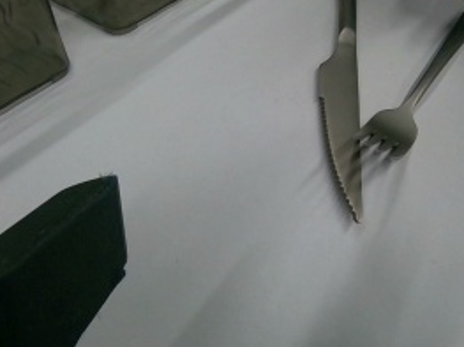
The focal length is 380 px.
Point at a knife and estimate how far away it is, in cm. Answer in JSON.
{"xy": [337, 71], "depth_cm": 20.8}
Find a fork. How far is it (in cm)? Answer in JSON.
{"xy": [390, 129], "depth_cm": 18.6}
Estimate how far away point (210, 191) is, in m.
0.159
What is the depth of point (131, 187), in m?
0.156
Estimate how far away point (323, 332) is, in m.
0.131
